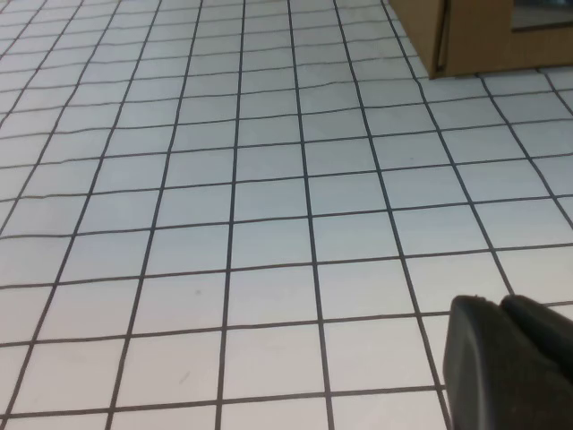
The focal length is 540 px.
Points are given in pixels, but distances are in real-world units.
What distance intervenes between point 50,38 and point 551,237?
0.508 metres

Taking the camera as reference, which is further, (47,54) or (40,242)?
(47,54)

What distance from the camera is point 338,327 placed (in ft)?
0.866

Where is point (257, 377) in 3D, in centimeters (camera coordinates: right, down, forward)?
(-1.4, 7.1, 24.7)

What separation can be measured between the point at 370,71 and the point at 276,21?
5.65 inches

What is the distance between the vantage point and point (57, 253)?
0.321 metres

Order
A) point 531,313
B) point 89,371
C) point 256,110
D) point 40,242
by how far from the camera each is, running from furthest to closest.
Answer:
point 256,110
point 40,242
point 89,371
point 531,313

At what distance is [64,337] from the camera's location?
0.275 m

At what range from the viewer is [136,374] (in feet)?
0.835

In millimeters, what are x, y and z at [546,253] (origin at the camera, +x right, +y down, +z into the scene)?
(135, 17, 288)

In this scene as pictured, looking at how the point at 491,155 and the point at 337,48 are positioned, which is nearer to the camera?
the point at 491,155

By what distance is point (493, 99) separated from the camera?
40.5cm

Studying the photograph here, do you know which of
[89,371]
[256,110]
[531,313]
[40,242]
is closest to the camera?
[531,313]

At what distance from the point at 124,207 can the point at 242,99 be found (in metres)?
0.144

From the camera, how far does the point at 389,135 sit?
1.256ft

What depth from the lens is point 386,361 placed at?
9.76 inches

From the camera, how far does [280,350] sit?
10.12 inches

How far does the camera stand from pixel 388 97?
421 millimetres

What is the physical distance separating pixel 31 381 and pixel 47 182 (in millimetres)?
162

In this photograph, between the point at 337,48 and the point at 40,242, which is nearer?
the point at 40,242

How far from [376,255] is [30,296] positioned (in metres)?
0.189

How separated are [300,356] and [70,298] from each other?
13.0 centimetres

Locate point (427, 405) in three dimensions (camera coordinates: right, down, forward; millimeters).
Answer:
(58, 78, 230)
